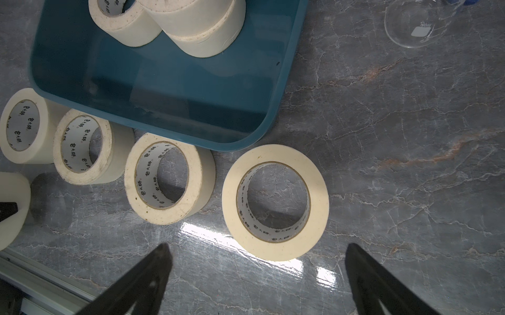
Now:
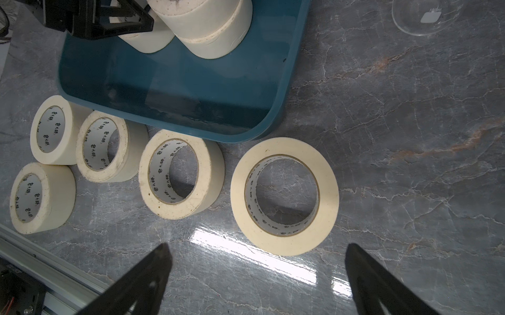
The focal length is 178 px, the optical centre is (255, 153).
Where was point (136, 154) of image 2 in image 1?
[122, 156]
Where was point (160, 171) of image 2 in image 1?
[147, 173]
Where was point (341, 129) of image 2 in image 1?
[332, 136]
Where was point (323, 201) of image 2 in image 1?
[313, 208]
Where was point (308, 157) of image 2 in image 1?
[300, 165]
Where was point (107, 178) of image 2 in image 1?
[90, 180]
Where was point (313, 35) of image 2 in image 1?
[307, 39]
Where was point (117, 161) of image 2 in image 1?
[100, 163]
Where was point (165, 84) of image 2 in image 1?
[152, 81]
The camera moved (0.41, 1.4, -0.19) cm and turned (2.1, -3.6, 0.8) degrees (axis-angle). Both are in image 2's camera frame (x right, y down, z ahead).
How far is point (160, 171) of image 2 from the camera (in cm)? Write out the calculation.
Same point in image 1: (147, 173)
Lens distortion: small
With the camera's turn undone = (147, 173) rotated by (-2.1, 3.6, -0.8) degrees = (162, 180)
Parallax in y = 180 − 171 = 9 px, too small to triangulate
Estimated depth ≈ 26.2 cm
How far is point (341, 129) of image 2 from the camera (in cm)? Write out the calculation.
Same point in image 1: (332, 136)
Lens distortion: small
With the camera's turn undone = (332, 136) rotated by (-2.1, 3.6, -0.8) degrees = (345, 141)
Parallax in y = 141 − 129 = 12 px
Pixels from centre = 141 − 153 = -12 px
Depth = (focal length × move down − pixels from centre × move ahead) ÷ parallax = (178 × 1.4 − (-12) × (-0.19)) ÷ 12 = (249.2 − 2.28) ÷ 12 = 246.92 ÷ 12 = 20.6 cm
